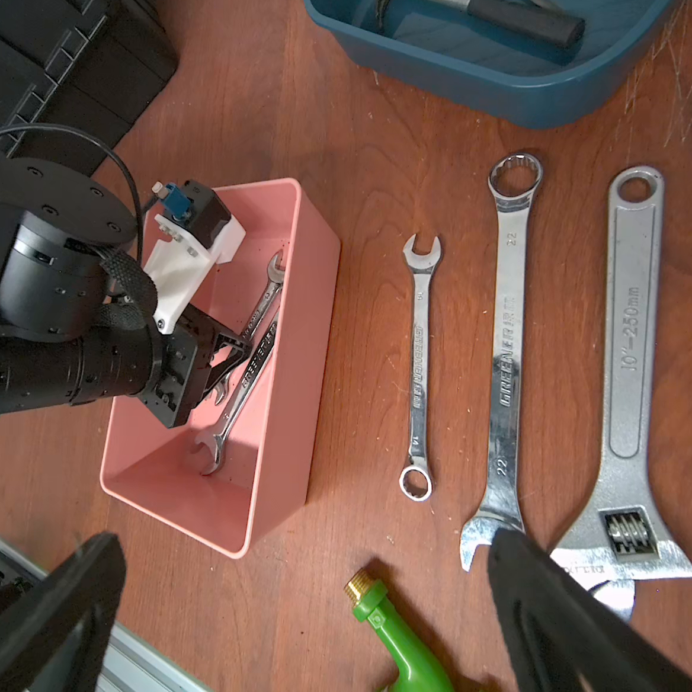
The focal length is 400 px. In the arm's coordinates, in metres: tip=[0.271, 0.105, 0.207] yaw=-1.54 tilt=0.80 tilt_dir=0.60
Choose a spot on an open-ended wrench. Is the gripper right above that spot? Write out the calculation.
Open-ended wrench: at (618, 547)
Spot straight below the gripper: (461, 464)
Offset right in the picture ≈ 0.080 m
Offset up in the picture ≈ -0.034 m
Picture right, in the arm's axes = (cos(yaw), sin(yaw)) = (cos(-1.54), sin(-1.54)) = (0.031, -1.000)
Picture up, in the arm's axes = (-sin(yaw), cos(yaw)) = (1.000, 0.031)
Move = offset right · picture right + offset up · picture up = 0.080 · (0.031, -1.000) + (-0.034) · (1.000, 0.031) = (-0.032, -0.081) m
New position = tip + move = (0.271, 0.105) + (-0.032, -0.081) = (0.239, 0.024) m
Distance to move = √((-0.032)² + (-0.081)²) = 0.087 m
Lined up (within 0.02 m)? 0.087 ≥ 0.02, so no
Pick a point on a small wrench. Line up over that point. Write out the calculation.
Small wrench: at (420, 263)
Spot straight below the gripper: (461, 464)
Offset right in the picture ≈ -0.020 m
Offset up in the picture ≈ 0.134 m
Picture right, in the arm's axes = (cos(yaw), sin(yaw)) = (cos(-1.54), sin(-1.54)) = (0.031, -1.000)
Picture up, in the arm's axes = (-sin(yaw), cos(yaw)) = (1.000, 0.031)
Move = offset right · picture right + offset up · picture up = -0.020 · (0.031, -1.000) + 0.134 · (1.000, 0.031) = (0.133, 0.024) m
New position = tip + move = (0.271, 0.105) + (0.133, 0.024) = (0.404, 0.129) m
Distance to move = √(0.133² + 0.024²) = 0.135 m
Lined up to begin with (within 0.02 m)? 0.135 ≥ 0.02, so no
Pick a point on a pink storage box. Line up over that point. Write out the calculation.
Pink storage box: at (227, 508)
Spot straight below the gripper: (461, 464)
Offset right in the picture ≈ -0.171 m
Offset up in the picture ≈ -0.038 m
Picture right, in the arm's axes = (cos(yaw), sin(yaw)) = (cos(-1.54), sin(-1.54)) = (0.031, -1.000)
Picture up, in the arm's axes = (-sin(yaw), cos(yaw)) = (1.000, 0.031)
Move = offset right · picture right + offset up · picture up = -0.171 · (0.031, -1.000) + (-0.038) · (1.000, 0.031) = (-0.043, 0.170) m
New position = tip + move = (0.271, 0.105) + (-0.043, 0.170) = (0.228, 0.275) m
Distance to move = √((-0.043)² + 0.170²) = 0.175 m
Lined up to begin with (within 0.02 m)? 0.175 ≥ 0.02, so no
